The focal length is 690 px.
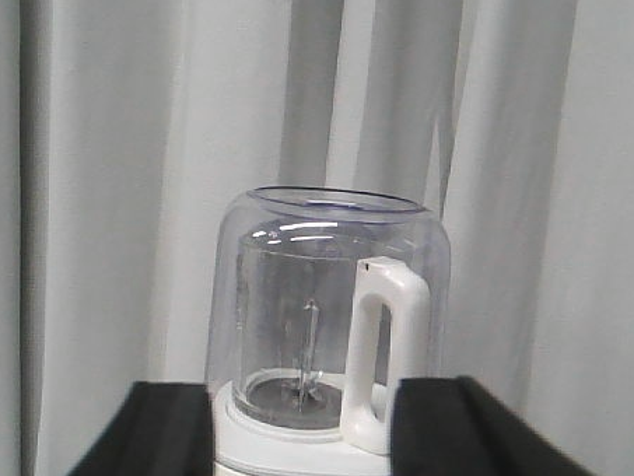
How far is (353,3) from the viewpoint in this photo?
2.123 ft

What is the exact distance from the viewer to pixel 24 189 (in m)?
0.676

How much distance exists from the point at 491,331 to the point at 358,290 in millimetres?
212

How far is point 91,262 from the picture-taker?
66.5cm

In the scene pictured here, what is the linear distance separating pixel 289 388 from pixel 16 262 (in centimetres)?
29.6

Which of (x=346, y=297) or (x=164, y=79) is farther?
(x=164, y=79)

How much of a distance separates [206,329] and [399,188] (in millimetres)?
236

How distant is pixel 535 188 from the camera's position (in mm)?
687

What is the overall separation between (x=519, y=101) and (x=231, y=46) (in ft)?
0.903

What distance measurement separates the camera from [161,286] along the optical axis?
27.29 inches

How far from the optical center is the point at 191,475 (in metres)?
0.089

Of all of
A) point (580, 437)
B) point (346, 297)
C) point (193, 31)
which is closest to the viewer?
point (346, 297)

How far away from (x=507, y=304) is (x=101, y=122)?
1.410 feet

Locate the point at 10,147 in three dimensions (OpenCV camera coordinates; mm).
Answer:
(-288, -85, 654)

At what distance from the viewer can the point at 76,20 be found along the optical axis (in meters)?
0.617

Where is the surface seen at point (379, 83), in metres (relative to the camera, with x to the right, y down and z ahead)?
(0.060, -0.146, 0.659)

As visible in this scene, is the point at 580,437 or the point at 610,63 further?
the point at 580,437

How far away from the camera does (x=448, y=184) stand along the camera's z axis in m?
0.676

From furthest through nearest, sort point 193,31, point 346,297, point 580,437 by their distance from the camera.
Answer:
point 580,437
point 193,31
point 346,297

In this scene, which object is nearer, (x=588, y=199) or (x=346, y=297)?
(x=346, y=297)

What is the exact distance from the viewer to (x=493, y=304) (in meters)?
0.690

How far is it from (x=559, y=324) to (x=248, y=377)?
317 mm

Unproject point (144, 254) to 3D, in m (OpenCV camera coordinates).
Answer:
(-0.171, 0.016, 0.689)
